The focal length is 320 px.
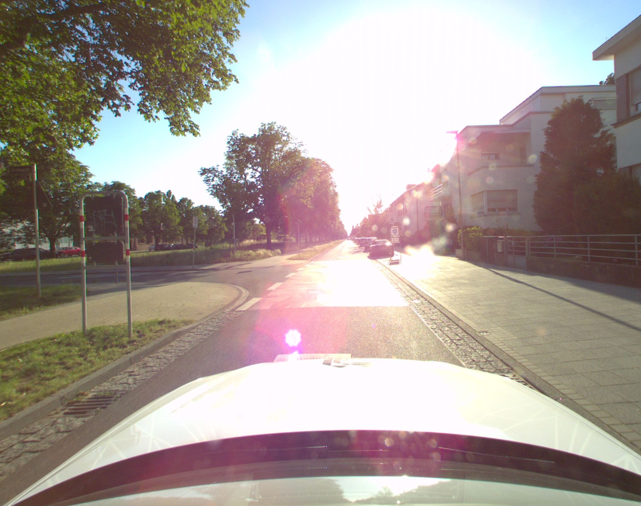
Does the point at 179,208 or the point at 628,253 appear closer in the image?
the point at 628,253

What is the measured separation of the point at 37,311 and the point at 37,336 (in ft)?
7.96

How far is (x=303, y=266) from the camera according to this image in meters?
18.4

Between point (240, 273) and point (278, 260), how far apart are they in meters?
7.91

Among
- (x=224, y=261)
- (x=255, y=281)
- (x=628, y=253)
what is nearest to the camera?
(x=628, y=253)

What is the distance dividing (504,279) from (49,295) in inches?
497

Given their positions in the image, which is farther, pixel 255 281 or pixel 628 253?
pixel 255 281

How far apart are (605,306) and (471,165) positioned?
20275mm

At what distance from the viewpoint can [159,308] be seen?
7.67m

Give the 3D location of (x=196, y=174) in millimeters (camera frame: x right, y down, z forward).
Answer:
(-11829, -7498, 31029)

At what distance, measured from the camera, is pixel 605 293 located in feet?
21.0

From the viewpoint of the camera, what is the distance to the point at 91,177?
4134cm

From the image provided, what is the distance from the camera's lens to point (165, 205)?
190 feet

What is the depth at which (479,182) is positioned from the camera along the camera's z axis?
70.1 ft

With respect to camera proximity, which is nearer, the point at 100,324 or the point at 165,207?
the point at 100,324

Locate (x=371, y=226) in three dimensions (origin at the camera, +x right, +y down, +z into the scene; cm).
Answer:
(1179, -616, 7179)

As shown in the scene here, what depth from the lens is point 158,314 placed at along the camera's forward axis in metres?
7.03

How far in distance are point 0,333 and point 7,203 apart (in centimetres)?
3650

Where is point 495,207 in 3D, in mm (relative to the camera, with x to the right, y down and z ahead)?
(12113, -3126, 20929)

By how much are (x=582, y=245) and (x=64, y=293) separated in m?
15.0

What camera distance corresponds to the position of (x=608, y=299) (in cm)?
580

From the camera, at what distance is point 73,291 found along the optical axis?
9.93 meters

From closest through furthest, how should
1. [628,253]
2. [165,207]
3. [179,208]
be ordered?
1. [628,253]
2. [165,207]
3. [179,208]
